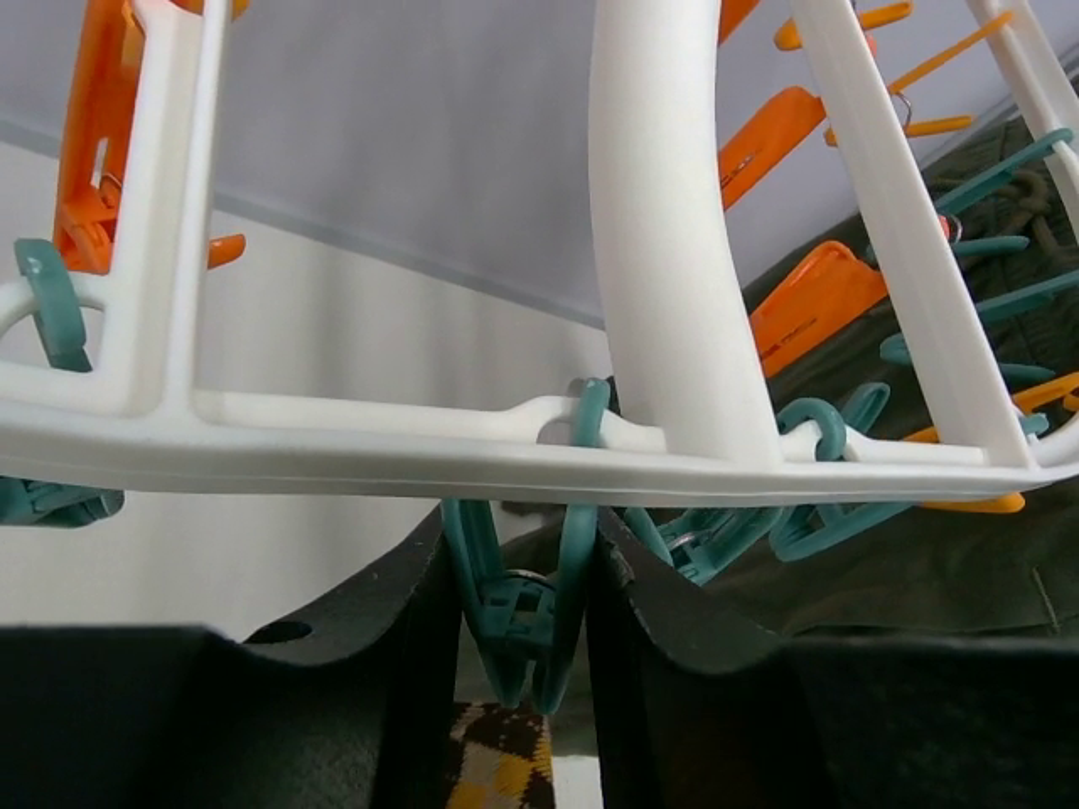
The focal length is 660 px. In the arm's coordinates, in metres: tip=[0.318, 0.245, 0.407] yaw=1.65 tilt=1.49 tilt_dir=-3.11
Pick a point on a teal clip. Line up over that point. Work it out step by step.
Teal clip: at (526, 612)
Spot straight below the gripper: (522, 499)
Gap right in the image ≈ -0.009 m
Gap up in the image ≈ -0.031 m
Image right, in the arm's axes = (cos(yaw), sin(yaw)) = (cos(1.65), sin(1.65)) = (-0.079, 0.997)
Image up, in the arm's axes = (-sin(yaw), cos(yaw)) = (-0.997, -0.079)
Move = gap right × image right + gap up × image up = -0.009 × (-0.079, 0.997) + (-0.031) × (-0.997, -0.079) = (0.032, -0.007) m
Target = tip + move = (0.318, 0.245) + (0.032, -0.007) = (0.350, 0.238) m
Length of the move = √(0.032² + (-0.007)²) = 0.033 m
Lined up before moving (within 0.02 m)? 0.033 ≥ 0.02, so no
